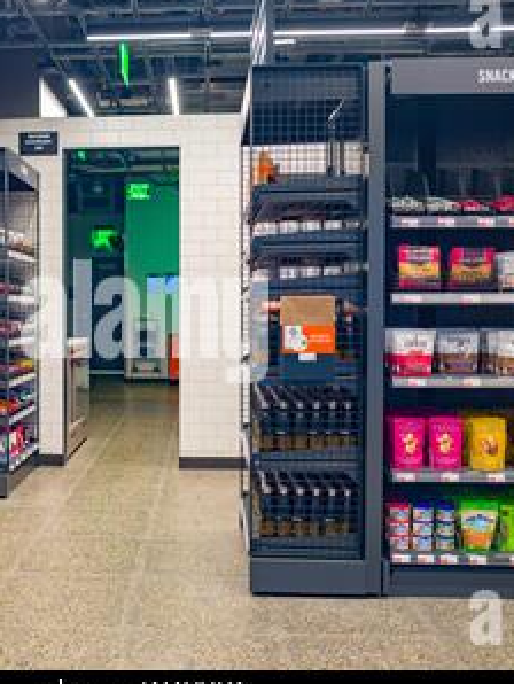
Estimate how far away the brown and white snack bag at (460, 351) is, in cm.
409.0
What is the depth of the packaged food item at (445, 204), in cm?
404.7
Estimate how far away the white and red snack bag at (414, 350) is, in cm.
404.7
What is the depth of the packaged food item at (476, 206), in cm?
402.5
